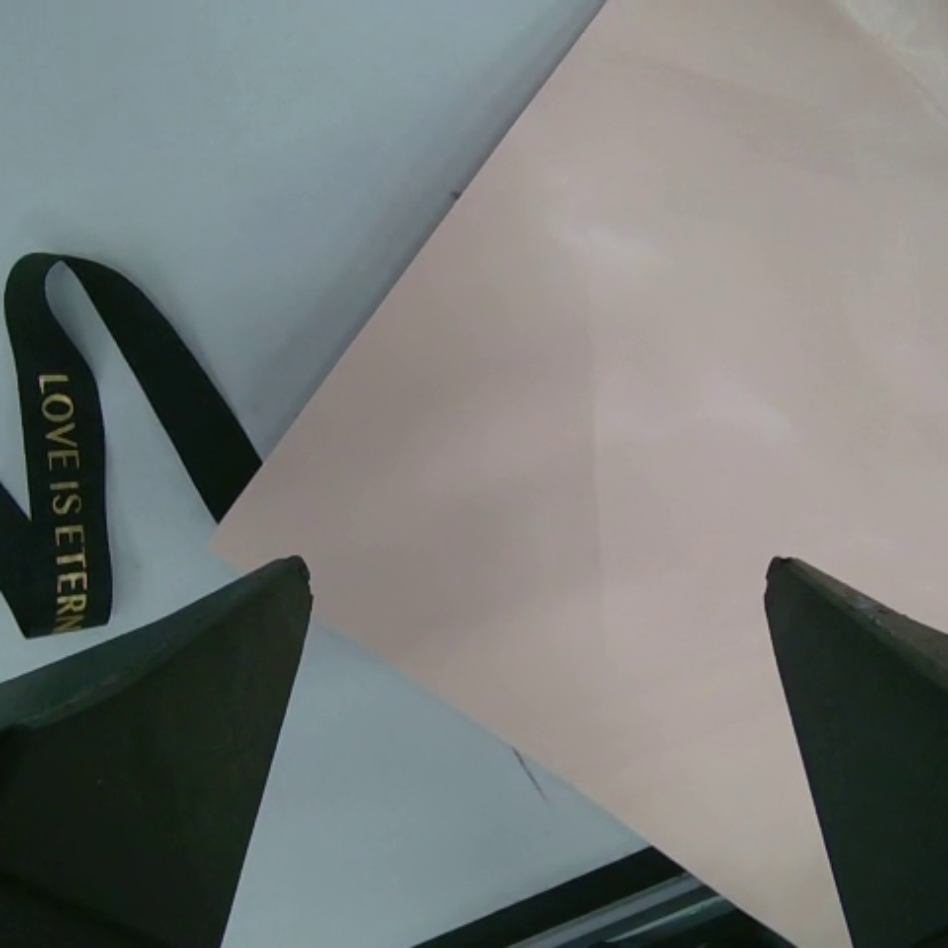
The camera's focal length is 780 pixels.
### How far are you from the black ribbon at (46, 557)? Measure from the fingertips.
roughly 21.1 centimeters

